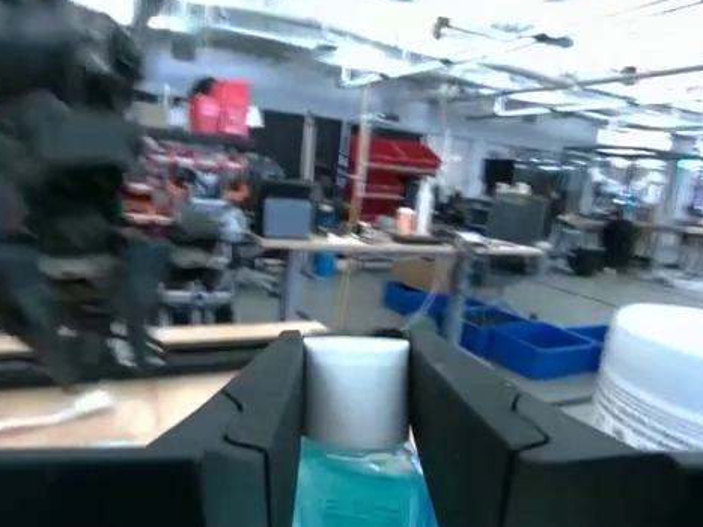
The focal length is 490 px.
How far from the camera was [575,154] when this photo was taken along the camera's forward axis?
5883mm

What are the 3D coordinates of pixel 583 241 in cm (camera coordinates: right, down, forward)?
(263.3, -24.9, 586.3)

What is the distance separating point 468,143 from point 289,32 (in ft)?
7.485

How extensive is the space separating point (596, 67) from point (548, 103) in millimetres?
579

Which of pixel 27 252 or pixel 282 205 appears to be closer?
pixel 27 252

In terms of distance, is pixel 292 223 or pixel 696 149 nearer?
pixel 292 223

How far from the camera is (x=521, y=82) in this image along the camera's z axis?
5650 mm

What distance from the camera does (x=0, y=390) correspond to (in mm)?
499

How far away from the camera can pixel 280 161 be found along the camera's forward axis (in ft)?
15.062

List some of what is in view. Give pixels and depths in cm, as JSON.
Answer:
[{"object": "small blue white-capped tube", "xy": [351, 392], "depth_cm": 9.8}]

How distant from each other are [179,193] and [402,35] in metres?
3.892

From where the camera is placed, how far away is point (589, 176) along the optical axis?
582.9 cm

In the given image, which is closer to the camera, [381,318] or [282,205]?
[282,205]

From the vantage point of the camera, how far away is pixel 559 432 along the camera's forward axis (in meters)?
0.065

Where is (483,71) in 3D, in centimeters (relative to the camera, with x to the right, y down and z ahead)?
(144.0, -211.7, 554.6)

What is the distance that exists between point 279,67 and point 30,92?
509.8 cm

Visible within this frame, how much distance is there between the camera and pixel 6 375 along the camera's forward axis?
1.647ft

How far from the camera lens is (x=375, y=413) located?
9.8 centimetres
